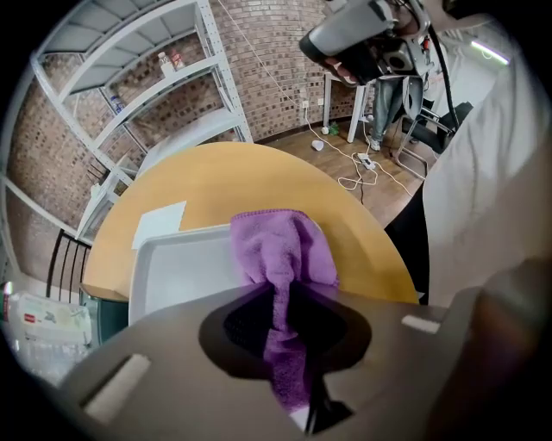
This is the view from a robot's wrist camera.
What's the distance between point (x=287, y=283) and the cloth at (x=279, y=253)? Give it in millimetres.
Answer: The distance is about 25mm.
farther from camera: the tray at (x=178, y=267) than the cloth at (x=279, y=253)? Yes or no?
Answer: yes
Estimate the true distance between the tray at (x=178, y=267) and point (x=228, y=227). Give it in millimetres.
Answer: The distance is about 89mm.
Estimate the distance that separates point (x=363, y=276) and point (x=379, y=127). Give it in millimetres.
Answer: 1719mm or so.
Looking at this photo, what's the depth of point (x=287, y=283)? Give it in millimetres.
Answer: It's roughly 96mm from the lens.
